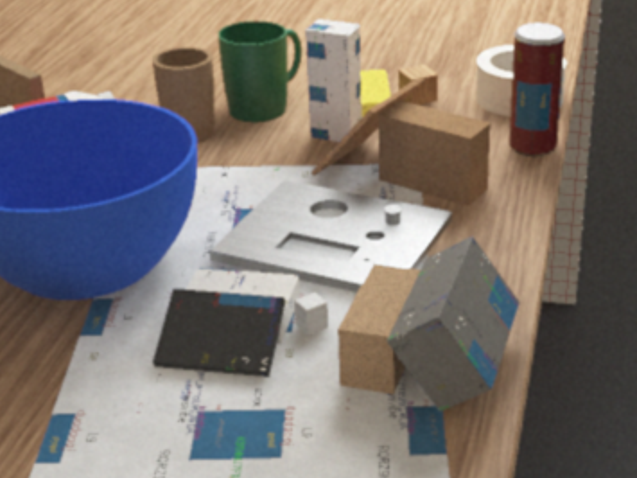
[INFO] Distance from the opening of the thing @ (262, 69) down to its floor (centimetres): 8.9 cm
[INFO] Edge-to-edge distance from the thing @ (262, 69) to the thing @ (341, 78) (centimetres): 5.0 cm
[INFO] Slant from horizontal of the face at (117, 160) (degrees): 69 deg
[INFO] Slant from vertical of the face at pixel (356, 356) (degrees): 0 deg
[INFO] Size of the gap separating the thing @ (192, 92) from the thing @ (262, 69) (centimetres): 2.3 cm
